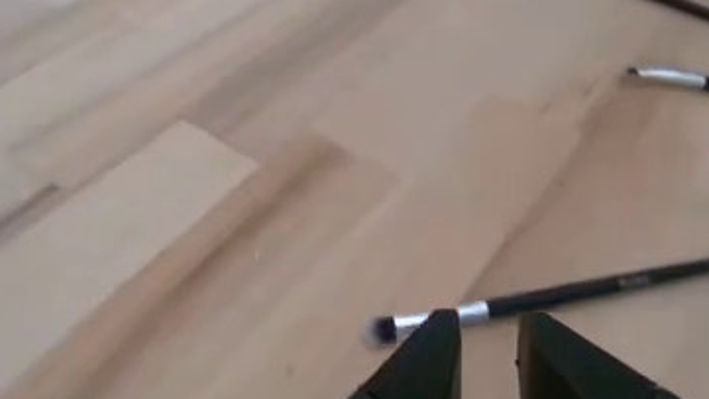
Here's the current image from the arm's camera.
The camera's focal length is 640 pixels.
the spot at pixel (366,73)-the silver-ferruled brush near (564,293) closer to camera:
The silver-ferruled brush near (564,293)
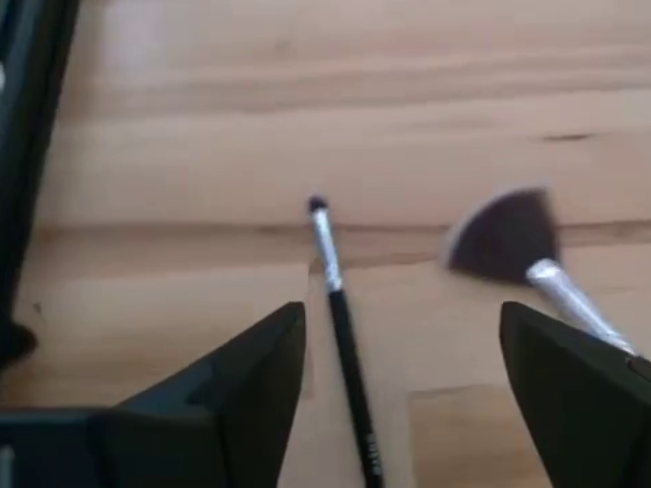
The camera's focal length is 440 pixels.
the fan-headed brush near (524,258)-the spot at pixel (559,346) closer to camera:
The spot at pixel (559,346)
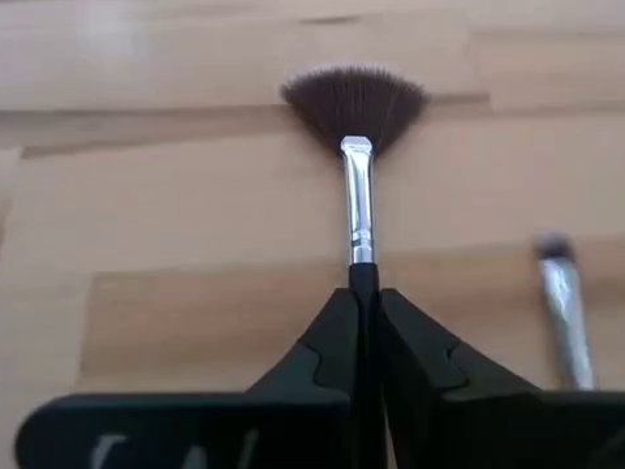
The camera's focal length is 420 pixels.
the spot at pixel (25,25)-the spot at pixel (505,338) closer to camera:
The spot at pixel (505,338)
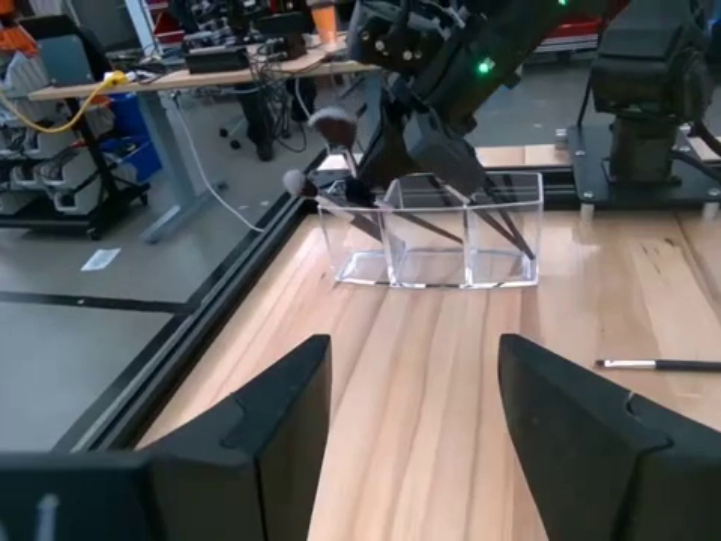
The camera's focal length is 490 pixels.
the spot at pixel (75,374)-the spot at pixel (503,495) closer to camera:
The spot at pixel (503,495)
